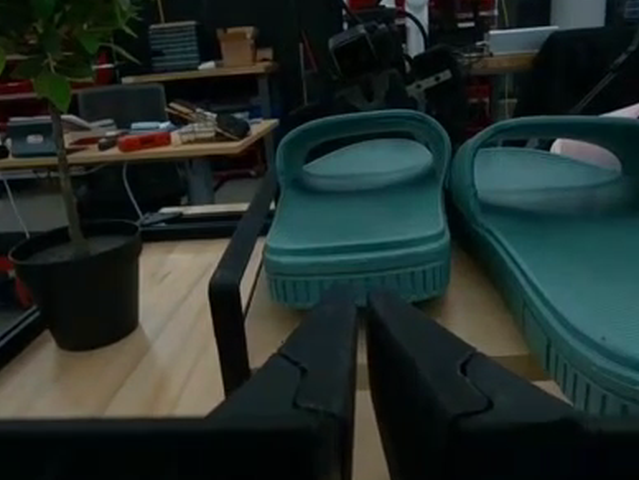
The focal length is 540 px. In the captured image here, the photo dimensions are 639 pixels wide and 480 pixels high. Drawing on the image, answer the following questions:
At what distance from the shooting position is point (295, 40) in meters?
4.47

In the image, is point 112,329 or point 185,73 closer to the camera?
point 112,329

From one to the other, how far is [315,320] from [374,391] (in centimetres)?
2.2

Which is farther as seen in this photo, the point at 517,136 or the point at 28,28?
the point at 28,28

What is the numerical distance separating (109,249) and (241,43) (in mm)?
4421

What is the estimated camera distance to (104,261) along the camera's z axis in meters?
0.49

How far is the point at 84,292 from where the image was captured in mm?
492

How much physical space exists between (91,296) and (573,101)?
200.3 cm

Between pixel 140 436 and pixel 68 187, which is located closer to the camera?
pixel 140 436

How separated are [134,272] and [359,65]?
12.69 inches

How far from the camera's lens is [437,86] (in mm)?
573

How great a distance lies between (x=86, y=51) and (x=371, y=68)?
288 mm

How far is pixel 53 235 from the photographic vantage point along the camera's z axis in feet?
1.83

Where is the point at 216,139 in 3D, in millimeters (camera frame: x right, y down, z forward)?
(-419, -408, 2146)

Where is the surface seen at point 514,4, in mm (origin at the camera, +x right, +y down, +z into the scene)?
(1821, -2201, 4905)

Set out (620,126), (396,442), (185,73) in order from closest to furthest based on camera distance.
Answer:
(396,442) < (620,126) < (185,73)

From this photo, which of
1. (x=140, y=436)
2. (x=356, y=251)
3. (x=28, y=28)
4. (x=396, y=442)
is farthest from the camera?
(x=28, y=28)

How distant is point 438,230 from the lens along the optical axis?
0.21 meters

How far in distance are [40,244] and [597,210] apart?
0.51 meters

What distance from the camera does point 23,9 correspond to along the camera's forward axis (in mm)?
410

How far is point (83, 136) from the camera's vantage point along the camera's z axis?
7.830 ft

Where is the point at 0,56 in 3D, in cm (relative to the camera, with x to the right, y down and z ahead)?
(-27.6, -15.8, 44.9)

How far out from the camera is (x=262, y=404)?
6.1 centimetres
